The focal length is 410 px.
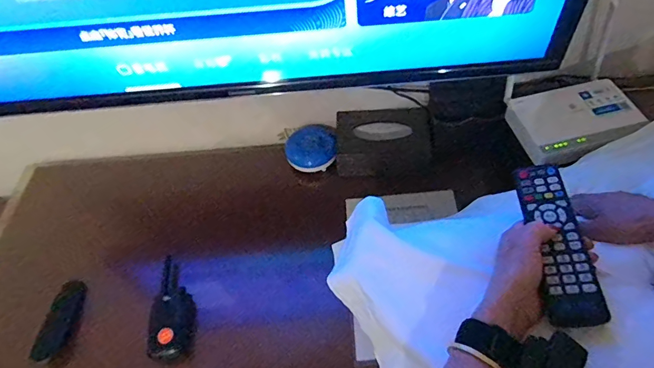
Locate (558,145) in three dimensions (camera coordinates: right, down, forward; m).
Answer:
(0.383, -0.063, 0.651)

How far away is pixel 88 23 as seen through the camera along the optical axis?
21.44 inches

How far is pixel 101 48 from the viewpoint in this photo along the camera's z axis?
0.581 metres

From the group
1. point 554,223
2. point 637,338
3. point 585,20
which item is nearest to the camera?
point 637,338

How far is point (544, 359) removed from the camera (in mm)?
326

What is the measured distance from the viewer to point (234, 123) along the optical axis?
893 mm

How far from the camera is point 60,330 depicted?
711 millimetres

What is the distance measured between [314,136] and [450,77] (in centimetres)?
31.0

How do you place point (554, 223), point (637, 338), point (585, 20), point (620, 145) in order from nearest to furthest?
point (637, 338)
point (554, 223)
point (620, 145)
point (585, 20)

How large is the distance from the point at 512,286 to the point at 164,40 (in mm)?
517

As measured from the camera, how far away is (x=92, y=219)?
2.882 feet

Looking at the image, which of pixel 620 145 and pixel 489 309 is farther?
pixel 620 145

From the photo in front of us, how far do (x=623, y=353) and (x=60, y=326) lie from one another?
0.786m

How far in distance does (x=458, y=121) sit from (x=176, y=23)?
511mm

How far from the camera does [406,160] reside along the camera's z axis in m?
0.813

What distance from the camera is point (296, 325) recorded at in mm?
948

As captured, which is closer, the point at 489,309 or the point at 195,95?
the point at 489,309

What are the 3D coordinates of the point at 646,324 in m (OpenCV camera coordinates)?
(0.277, 0.122, 0.336)

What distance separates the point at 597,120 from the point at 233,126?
700 mm

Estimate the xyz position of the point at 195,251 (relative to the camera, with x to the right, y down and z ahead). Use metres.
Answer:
(-0.279, 0.144, 0.916)

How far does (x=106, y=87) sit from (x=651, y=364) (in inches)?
28.49

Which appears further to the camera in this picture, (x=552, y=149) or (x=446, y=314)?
(x=552, y=149)

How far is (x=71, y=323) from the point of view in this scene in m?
0.720
